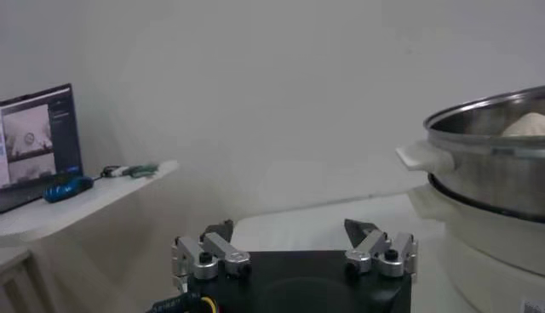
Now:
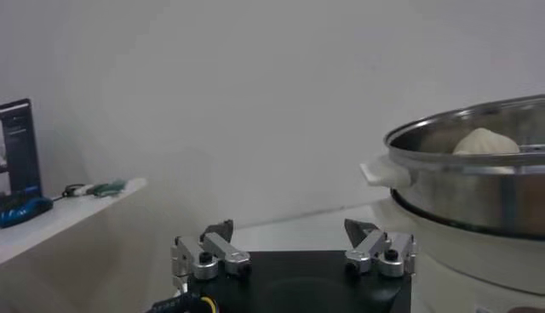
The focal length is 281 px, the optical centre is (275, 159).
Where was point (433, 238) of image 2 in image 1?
[477, 227]
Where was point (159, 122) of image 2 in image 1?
[190, 106]
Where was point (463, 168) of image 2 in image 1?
[515, 152]
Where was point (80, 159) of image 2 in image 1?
[116, 142]
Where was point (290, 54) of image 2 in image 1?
[322, 35]
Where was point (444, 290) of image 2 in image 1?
[485, 282]
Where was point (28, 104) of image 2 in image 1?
[70, 89]
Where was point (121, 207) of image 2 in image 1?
[154, 187]
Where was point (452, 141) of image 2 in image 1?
[500, 125]
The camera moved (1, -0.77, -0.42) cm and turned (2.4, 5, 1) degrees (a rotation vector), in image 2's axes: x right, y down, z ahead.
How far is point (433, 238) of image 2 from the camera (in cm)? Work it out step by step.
In image 1: (477, 227)
Lens distortion: small
Without the rotation = (477, 227) rotated by (-2.4, -5, -1) degrees = (445, 232)
Shift in x = 445 - 433 = 12 px
Pixels from centre = 445 - 275 = 170 px
Depth = (focal length * move right - pixels from centre * move ahead) / shift = (281 * 1 - 170 * (-0.42)) / 12 = (281 - (-71.4)) / 12 = 352.4 / 12 = 29.4 cm
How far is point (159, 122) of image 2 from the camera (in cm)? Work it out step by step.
In image 1: (190, 106)
Lens distortion: small
Without the rotation = (190, 106) rotated by (-2.4, -5, -1) degrees = (162, 118)
Shift in y = 118 - 122 = -4 px, too small to triangulate
Depth: about 71.8 cm
